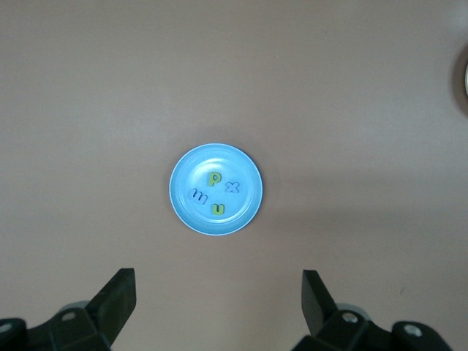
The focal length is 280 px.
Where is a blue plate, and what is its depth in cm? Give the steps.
Pixel: (215, 186)
Opposite edges: (170, 189), (262, 189)
Span in the image = 262 - 170 = 92 px
True span ≈ 19.8 cm
Depth = focal length × true span / span in the image = 280 × 19.8 / 92 = 60.3 cm
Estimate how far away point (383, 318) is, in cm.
65.7
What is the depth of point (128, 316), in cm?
14.2
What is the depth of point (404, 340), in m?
0.091
